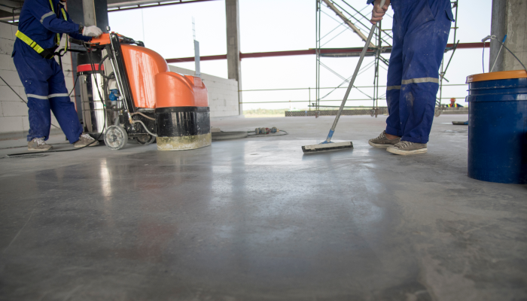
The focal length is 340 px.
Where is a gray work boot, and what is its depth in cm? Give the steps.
Pixel: (407, 148)
Edge pixels: (386, 149), (425, 147)
Size in the image = sqrt((425 - 386)**2 + (149 - 147)**2) = 39 px
Physical size ~ 26.1 cm
Distance = focal length * physical size / size in the image = 340 * 26.1 / 39 = 227.5 cm
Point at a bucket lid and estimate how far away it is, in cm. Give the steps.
Pixel: (497, 76)
Edge pixels: (467, 78), (526, 73)
Size in the image = sqrt((526 - 467)**2 + (78 - 73)**2) = 59 px
Physical size ~ 26.1 cm
Distance = focal length * physical size / size in the image = 340 * 26.1 / 59 = 150.4 cm
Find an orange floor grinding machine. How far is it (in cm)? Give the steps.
Pixel: (139, 97)
Edge pixels: (70, 40), (210, 139)
Size in the image = sqrt((210 - 70)**2 + (139 - 40)**2) = 171 px
Physical size ~ 142.4 cm
Distance = focal length * physical size / size in the image = 340 * 142.4 / 171 = 283.1 cm
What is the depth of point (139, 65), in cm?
281.9
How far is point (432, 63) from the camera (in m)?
2.210
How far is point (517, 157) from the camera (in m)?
1.525
